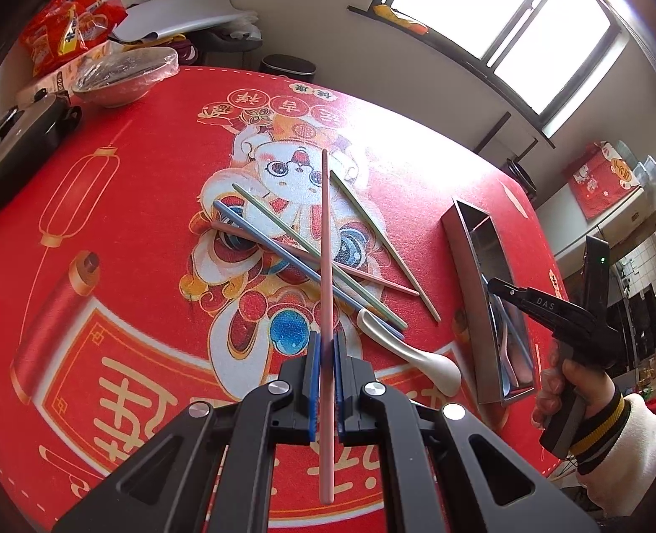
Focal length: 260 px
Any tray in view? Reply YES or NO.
YES
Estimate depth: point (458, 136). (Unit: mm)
1232 mm
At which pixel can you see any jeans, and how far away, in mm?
no jeans in this image
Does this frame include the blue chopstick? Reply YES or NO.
YES
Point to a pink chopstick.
(326, 244)
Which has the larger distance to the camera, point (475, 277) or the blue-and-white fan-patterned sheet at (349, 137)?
can't see any blue-and-white fan-patterned sheet
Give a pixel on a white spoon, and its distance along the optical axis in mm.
(415, 357), 225 mm
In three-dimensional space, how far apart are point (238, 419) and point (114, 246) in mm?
221 mm
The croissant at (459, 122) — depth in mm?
croissant not found
